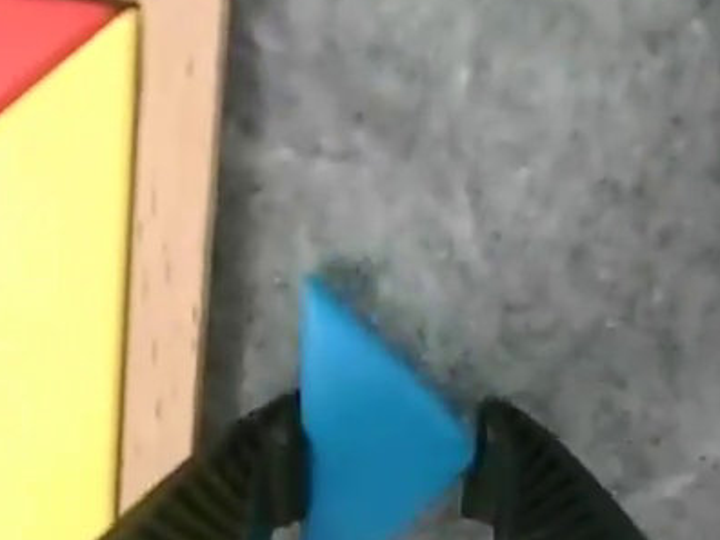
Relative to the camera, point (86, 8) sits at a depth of 100 mm.
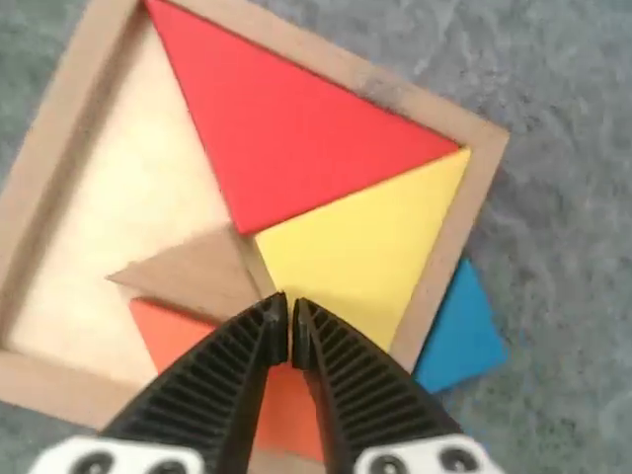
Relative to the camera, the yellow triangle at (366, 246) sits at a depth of 128 mm.
